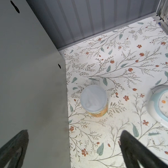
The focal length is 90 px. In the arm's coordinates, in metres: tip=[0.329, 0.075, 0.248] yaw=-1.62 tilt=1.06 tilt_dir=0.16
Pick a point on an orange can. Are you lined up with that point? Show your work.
Orange can: pixel (94, 100)
Where the gripper would land, going straight down: (100, 141)
Gap right in the image ≈ 0.007 m (as if seen from straight overhead; perspective puts the point's pixel left of the landing spot)
Gap up in the image ≈ 0.089 m
Image right, in the arm's axes = (cos(yaw), sin(yaw)) = (cos(-1.62), sin(-1.62)) = (-0.049, -0.999)
Image up, in the arm's axes = (-sin(yaw), cos(yaw)) = (0.999, -0.049)
Move = gap right × image right + gap up × image up = 0.007 × (-0.049, -0.999) + 0.089 × (0.999, -0.049) = (0.089, -0.011) m
Target = tip + move = (0.329, 0.075) + (0.089, -0.011) = (0.418, 0.064) m
Distance to move = √(0.089² + (-0.011)²) = 0.090 m
Lined up (within 0.02 m)? 0.090 ≥ 0.02, so no
